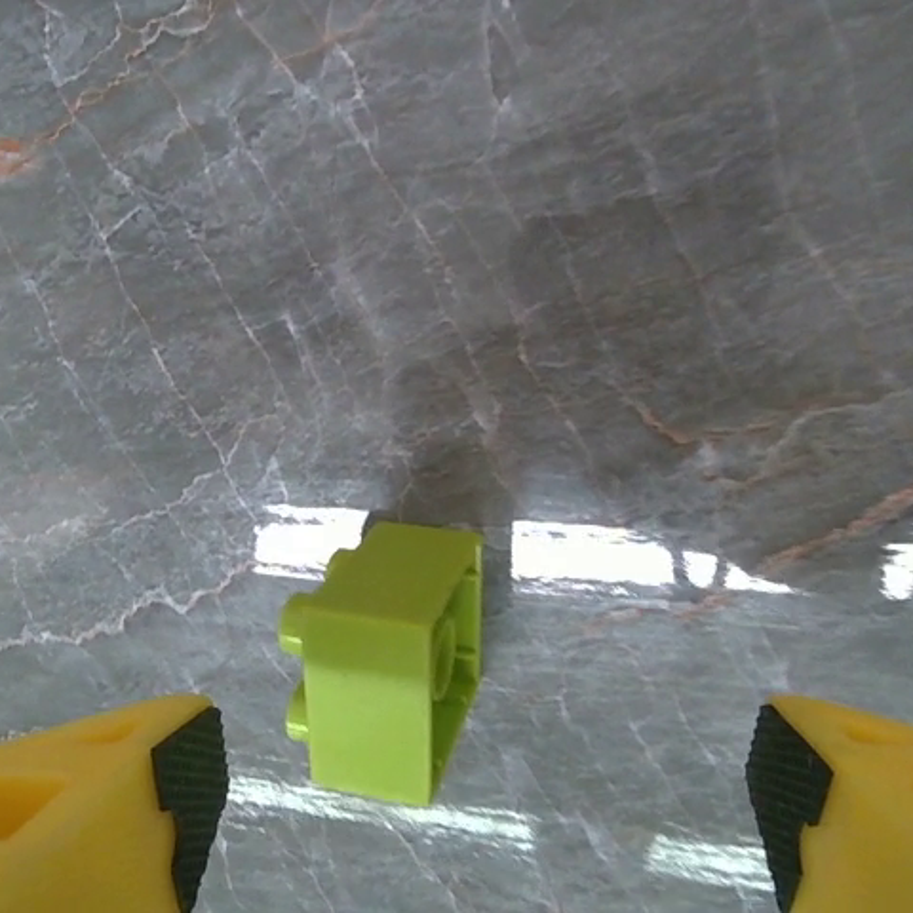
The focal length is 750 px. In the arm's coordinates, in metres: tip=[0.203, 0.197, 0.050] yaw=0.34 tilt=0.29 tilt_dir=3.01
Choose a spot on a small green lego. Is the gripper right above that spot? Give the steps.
Small green lego: at (385, 638)
Going straight down, the gripper lands at: (543, 587)
Offset right in the image ≈ -0.016 m
Offset up in the image ≈ 0.007 m (measured parallel to the ground, though from here the point appears below the landing spot)
Image right, in the arm's axes = (cos(yaw), sin(yaw)) = (cos(0.34), sin(0.34)) = (0.943, 0.333)
Image up, in the arm's axes = (-sin(yaw), cos(yaw)) = (-0.333, 0.943)
Move = offset right * image right + offset up * image up = -0.016 * (0.943, 0.333) + 0.007 * (-0.333, 0.943) = (-0.017, 0.001) m
Target = tip + move = (0.203, 0.197) + (-0.017, 0.001) = (0.186, 0.198) m
Length of the move = sqrt((-0.017)^2 + 0.001^2) = 0.017 m
Lined up (within 0.02 m)? 0.017 < 0.02, so yes
